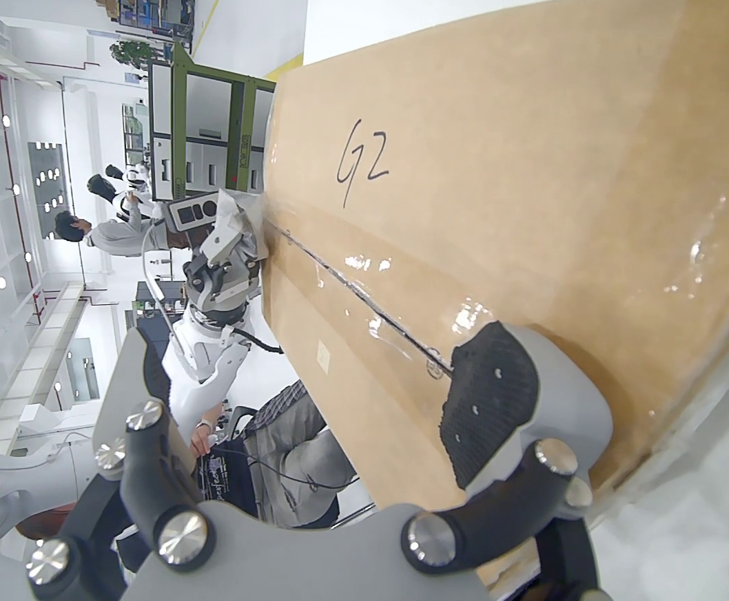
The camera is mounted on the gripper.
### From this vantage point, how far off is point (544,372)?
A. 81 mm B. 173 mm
A

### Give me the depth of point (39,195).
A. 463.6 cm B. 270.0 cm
A

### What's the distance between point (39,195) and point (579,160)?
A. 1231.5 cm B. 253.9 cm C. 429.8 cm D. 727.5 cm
D

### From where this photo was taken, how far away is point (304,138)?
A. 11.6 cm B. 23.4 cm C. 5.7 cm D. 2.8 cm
B

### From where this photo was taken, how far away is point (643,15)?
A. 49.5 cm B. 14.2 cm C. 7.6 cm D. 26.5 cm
C

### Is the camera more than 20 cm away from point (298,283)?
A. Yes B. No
A

